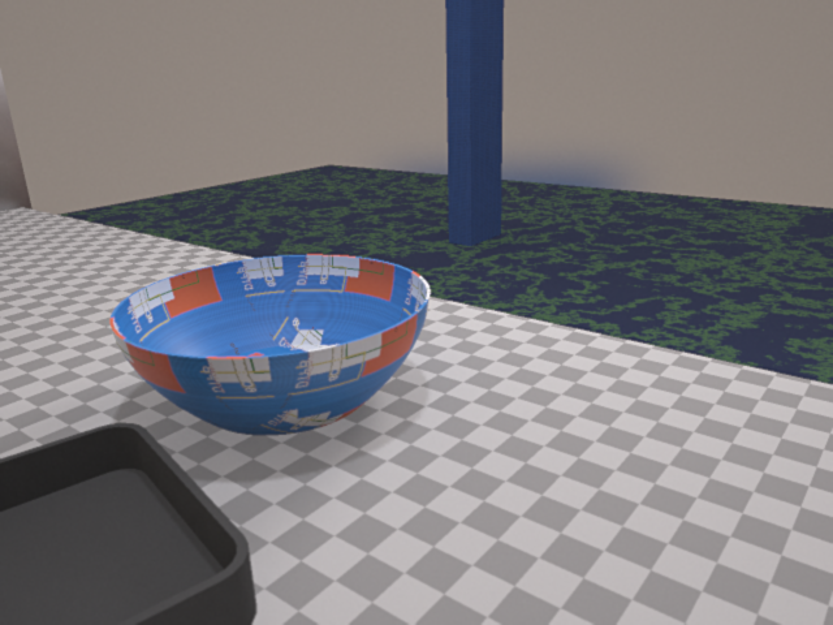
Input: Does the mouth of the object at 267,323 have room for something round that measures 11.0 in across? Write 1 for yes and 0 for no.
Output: 0
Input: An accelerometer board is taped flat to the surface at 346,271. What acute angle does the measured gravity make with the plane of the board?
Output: 14 degrees
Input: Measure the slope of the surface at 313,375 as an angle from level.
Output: 72 degrees
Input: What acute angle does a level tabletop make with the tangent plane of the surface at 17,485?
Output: 90 degrees
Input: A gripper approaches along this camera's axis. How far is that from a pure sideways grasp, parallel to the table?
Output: 20 degrees
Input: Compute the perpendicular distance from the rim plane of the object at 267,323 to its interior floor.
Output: 2.1 in
